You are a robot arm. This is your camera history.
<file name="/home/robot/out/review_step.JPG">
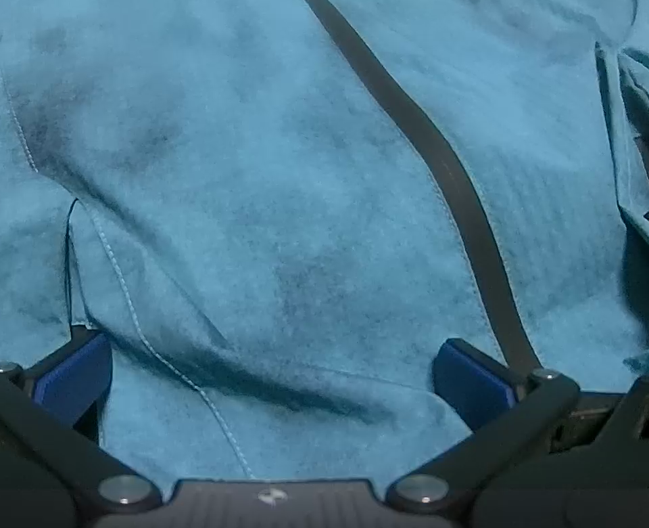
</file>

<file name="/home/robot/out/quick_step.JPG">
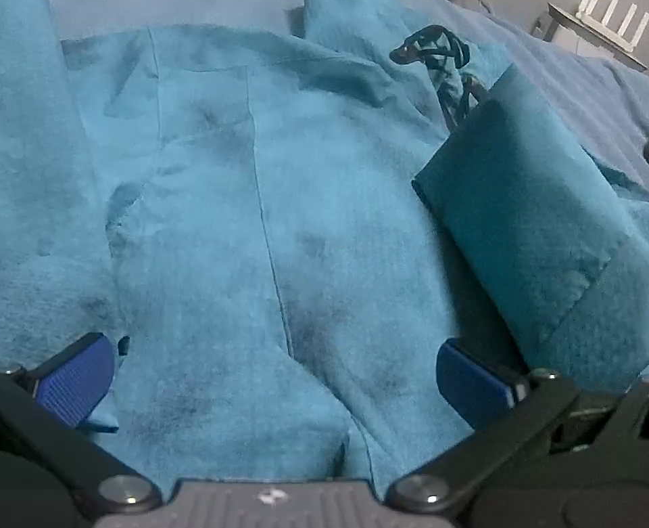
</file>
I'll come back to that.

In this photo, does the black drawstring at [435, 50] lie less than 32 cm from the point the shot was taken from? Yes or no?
No
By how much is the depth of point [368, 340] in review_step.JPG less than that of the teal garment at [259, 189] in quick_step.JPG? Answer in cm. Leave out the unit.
12.7
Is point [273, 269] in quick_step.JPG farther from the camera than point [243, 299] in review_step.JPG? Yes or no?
Yes
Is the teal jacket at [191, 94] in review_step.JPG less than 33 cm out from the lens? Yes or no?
Yes
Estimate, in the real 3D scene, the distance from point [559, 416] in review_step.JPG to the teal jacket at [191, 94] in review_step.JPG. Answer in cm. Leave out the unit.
17.1
